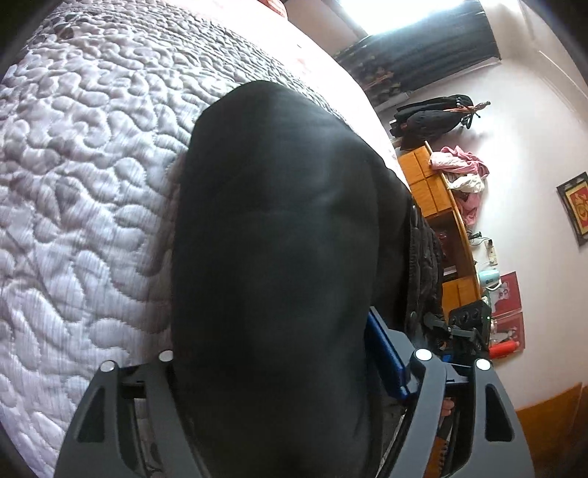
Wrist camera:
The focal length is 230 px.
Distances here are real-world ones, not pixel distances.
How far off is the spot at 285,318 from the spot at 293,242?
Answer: 1.0 inches
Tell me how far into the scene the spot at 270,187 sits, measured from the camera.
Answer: 3.2 inches
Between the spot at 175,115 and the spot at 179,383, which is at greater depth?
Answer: The spot at 175,115
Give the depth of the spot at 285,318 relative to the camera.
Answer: 2.6 inches
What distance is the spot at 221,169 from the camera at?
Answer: 3.3 inches
